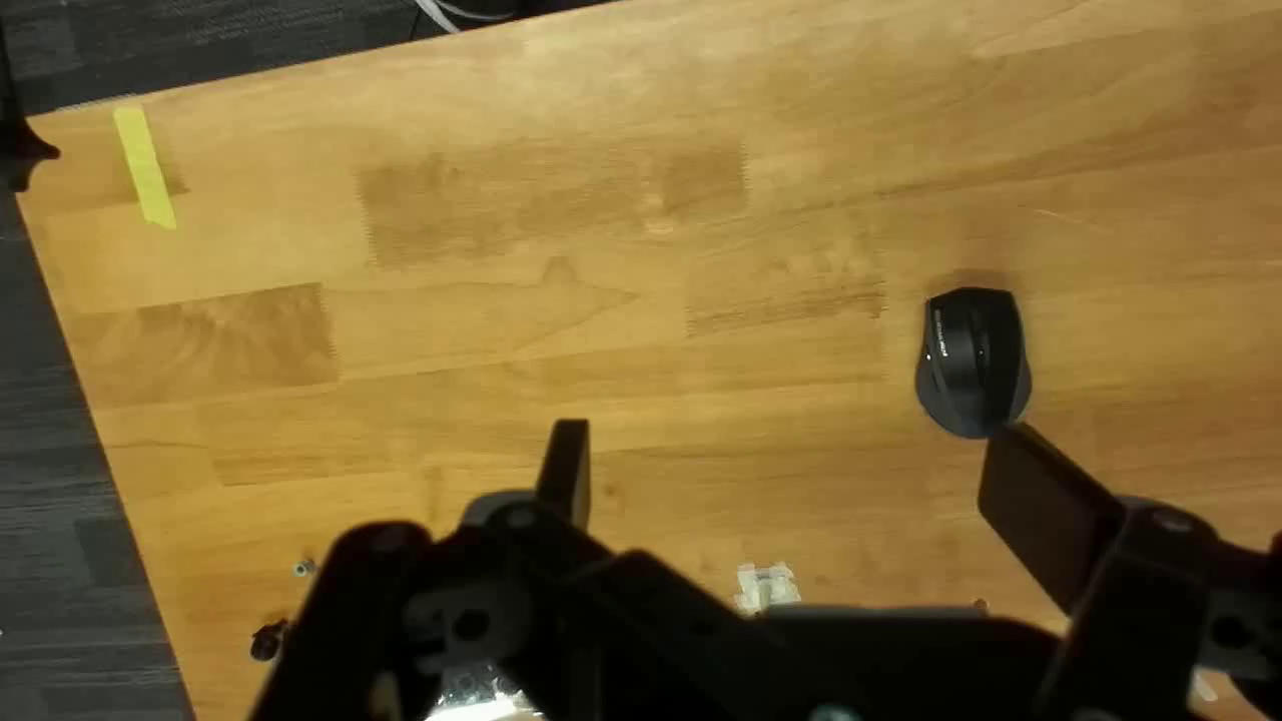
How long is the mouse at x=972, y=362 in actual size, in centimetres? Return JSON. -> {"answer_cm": 10.0}
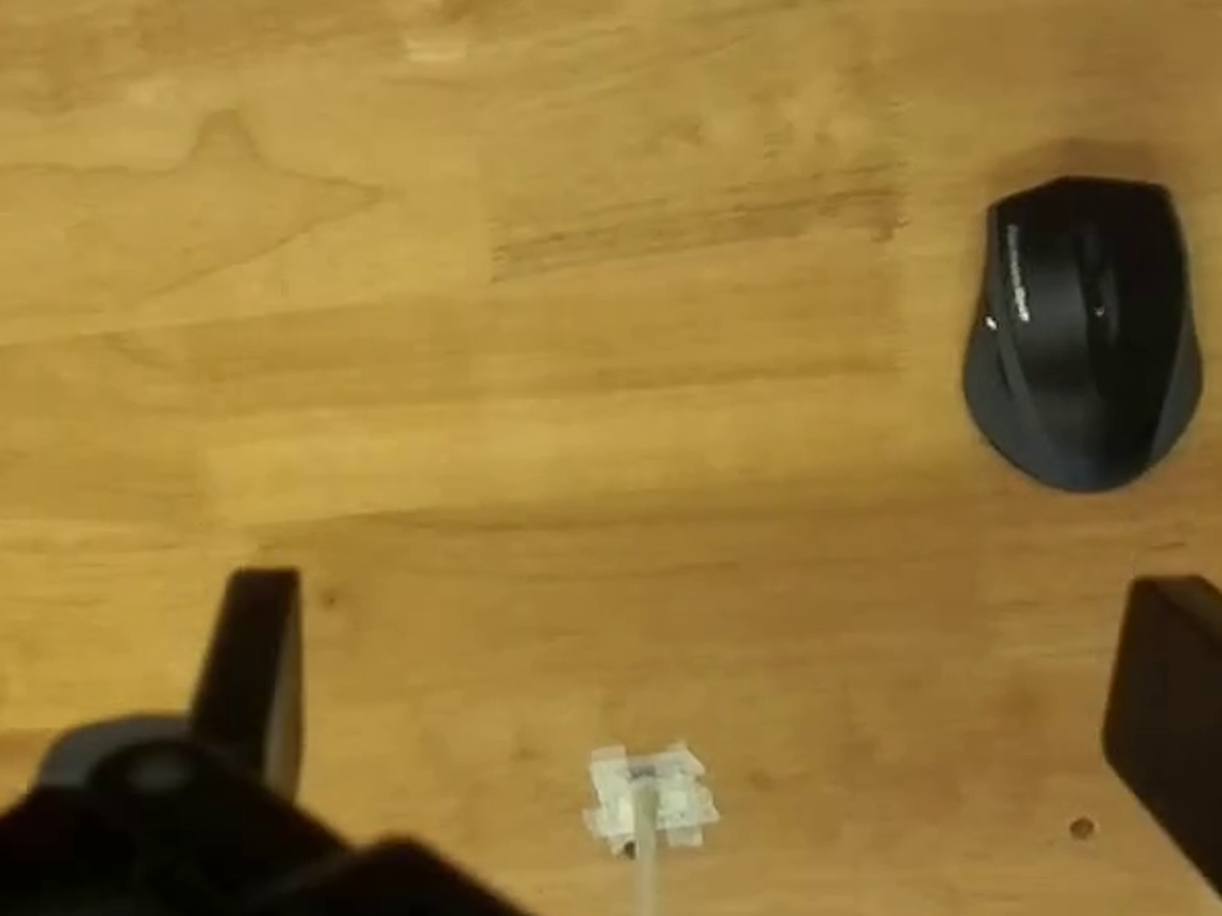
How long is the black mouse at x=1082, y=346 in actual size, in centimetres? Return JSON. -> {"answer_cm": 10.0}
